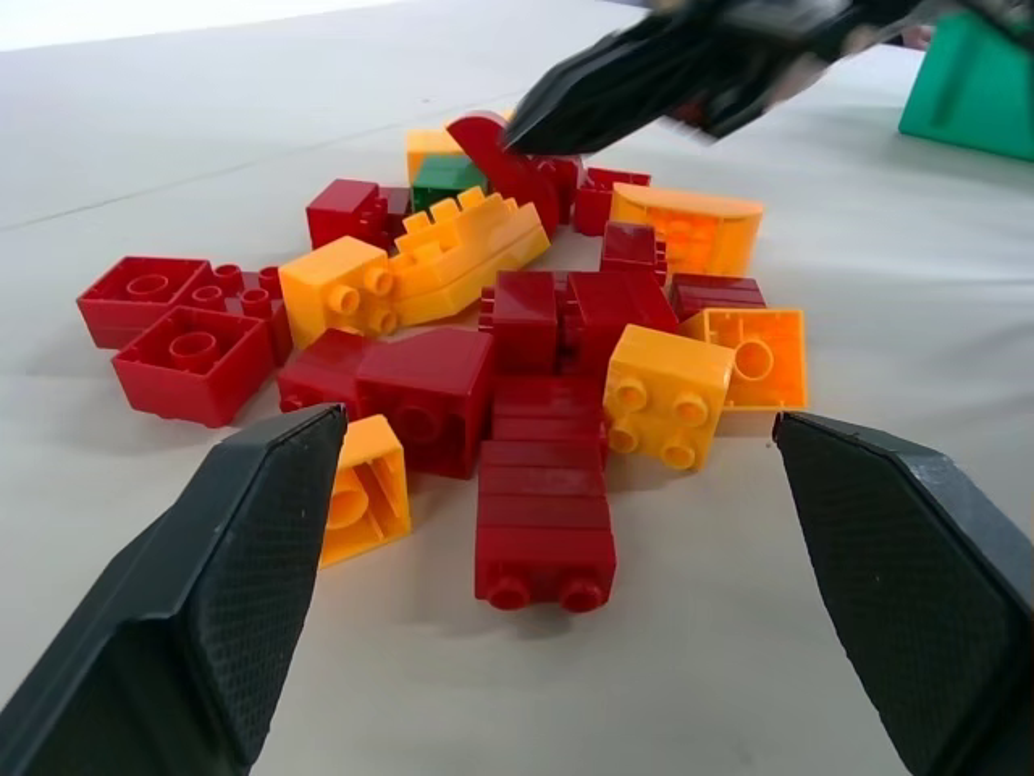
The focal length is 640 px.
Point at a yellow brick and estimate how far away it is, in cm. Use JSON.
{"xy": [666, 379], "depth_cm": 16.2}
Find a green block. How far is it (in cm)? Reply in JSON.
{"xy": [971, 101], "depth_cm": 41.5}
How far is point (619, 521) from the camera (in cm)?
16.3
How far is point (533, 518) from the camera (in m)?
0.140
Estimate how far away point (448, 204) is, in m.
0.231
